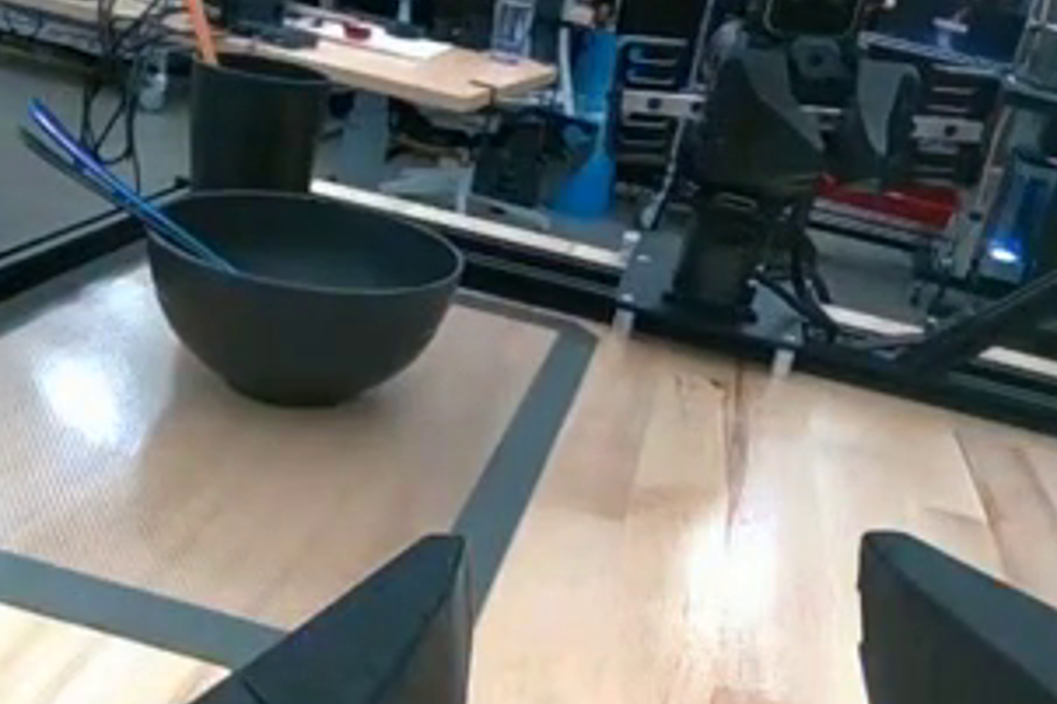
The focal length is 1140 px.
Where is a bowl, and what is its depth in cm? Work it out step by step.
Position in the image: (316, 320)
Endpoints: (159, 299), (449, 299)
Apparent size = 449 - 159 = 290 px
Actual size: about 12.9 cm
Depth = focal length * actual size / apparent size = 1140 * 12.9 / 290 = 50.7 cm
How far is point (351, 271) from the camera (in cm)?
62.1
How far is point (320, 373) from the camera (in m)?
0.515
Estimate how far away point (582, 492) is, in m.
0.523
